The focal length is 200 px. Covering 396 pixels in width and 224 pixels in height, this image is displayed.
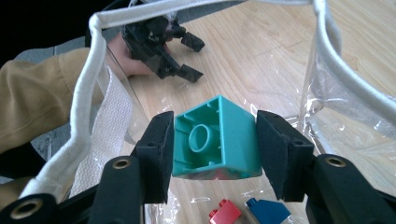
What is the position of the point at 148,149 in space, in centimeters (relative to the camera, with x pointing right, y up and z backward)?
(-1.7, -1.3, -7.1)

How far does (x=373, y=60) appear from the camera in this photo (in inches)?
12.71

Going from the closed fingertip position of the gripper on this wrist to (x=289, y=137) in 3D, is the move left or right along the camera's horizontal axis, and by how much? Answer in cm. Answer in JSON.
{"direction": "right", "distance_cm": 2.6}

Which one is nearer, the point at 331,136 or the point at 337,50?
the point at 337,50

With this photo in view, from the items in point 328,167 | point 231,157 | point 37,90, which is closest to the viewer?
point 328,167

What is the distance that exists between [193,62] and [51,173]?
0.324 m

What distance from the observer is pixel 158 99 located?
1.118ft

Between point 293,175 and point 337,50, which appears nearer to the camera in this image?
point 293,175

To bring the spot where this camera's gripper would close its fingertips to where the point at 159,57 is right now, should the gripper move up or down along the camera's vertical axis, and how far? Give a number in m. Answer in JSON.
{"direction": "up", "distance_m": 0.085}

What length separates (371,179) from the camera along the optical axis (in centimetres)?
24.1

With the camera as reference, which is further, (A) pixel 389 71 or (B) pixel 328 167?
(A) pixel 389 71

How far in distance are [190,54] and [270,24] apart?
0.167 meters

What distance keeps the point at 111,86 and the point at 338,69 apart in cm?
14.3

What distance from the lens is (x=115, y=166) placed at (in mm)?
66

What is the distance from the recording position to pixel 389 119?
0.086m

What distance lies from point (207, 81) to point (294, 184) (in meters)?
0.284

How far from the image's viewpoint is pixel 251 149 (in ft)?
0.331

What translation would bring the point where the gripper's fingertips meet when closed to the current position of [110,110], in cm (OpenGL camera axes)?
(-7.3, 0.8, -3.6)

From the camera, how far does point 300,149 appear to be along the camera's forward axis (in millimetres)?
70

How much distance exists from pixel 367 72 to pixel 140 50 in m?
0.348

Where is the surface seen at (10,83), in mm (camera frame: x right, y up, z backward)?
(-267, 41, -288)

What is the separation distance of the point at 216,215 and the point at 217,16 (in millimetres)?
380

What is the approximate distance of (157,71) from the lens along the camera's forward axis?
0.300 metres

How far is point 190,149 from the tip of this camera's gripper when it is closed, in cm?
2.1

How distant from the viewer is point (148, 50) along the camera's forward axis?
0.940ft

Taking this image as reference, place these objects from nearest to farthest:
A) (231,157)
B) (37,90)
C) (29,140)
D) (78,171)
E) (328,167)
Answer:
(328,167)
(231,157)
(78,171)
(37,90)
(29,140)

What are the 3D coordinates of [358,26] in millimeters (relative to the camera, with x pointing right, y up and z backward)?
(288, 154, -362)
